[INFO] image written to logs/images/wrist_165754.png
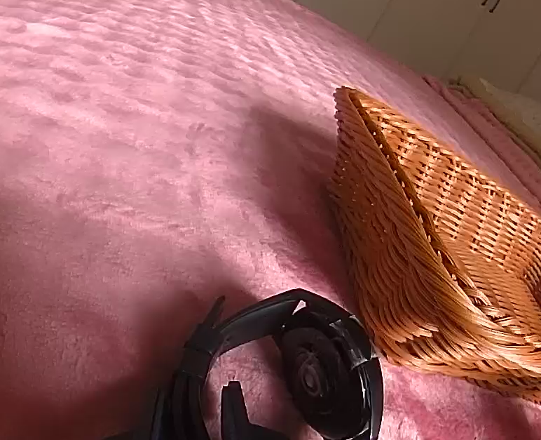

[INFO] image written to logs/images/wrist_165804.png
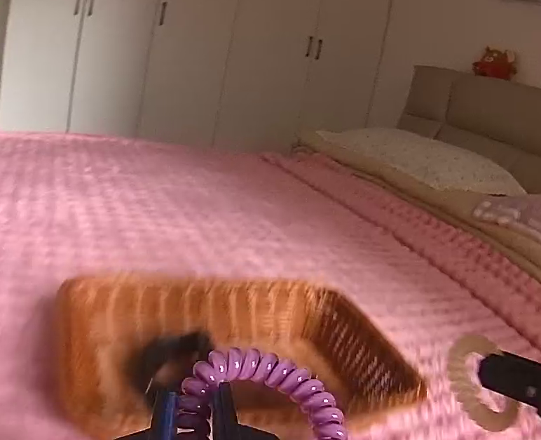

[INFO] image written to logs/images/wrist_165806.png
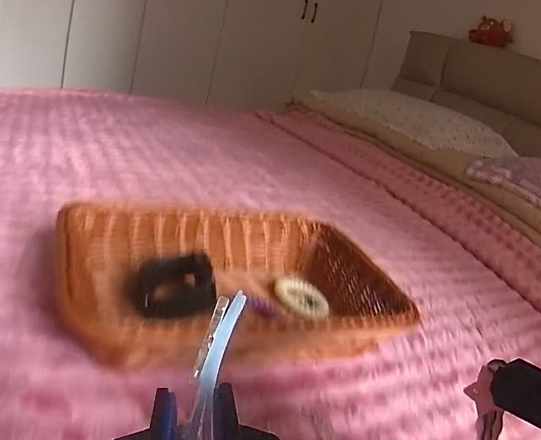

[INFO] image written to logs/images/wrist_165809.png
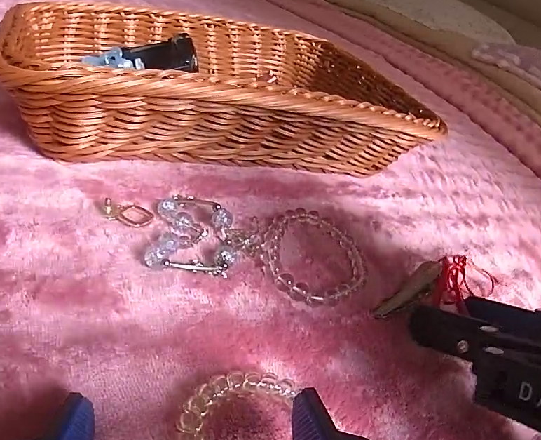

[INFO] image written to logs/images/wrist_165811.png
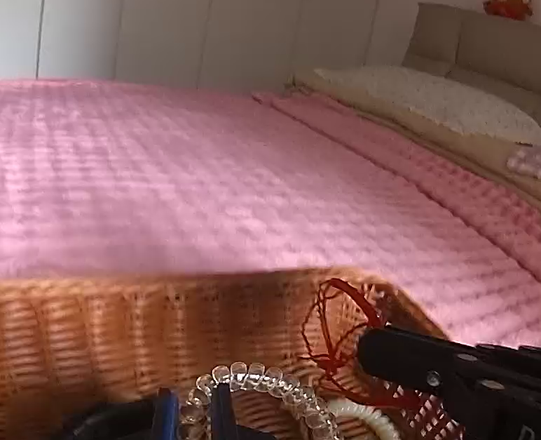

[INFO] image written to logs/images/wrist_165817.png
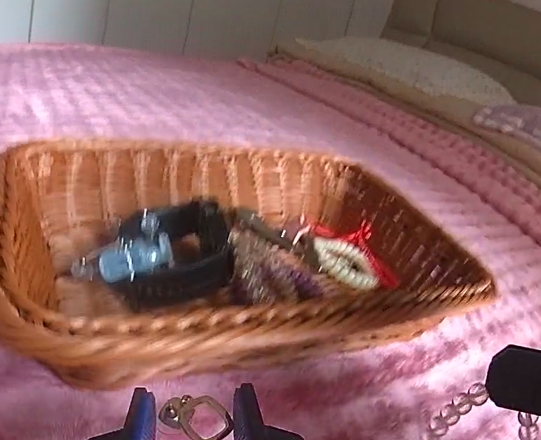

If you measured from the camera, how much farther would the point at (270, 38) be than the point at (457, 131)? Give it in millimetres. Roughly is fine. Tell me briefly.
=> It's 1237 mm farther away.
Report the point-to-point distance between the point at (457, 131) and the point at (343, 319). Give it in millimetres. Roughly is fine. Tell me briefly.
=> 950 mm
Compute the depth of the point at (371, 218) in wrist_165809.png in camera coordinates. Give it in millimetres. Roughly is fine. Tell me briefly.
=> Close to 258 mm.
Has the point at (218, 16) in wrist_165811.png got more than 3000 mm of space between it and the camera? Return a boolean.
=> False
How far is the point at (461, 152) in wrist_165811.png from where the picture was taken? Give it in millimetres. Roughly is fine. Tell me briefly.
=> Around 952 mm.
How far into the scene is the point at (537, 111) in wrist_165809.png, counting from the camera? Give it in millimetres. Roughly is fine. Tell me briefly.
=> Estimated at 801 mm.
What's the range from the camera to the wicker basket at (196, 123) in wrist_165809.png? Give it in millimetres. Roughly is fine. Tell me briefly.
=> Roughly 216 mm from the viewpoint.
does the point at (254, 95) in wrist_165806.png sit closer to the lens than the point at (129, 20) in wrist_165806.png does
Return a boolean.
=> False
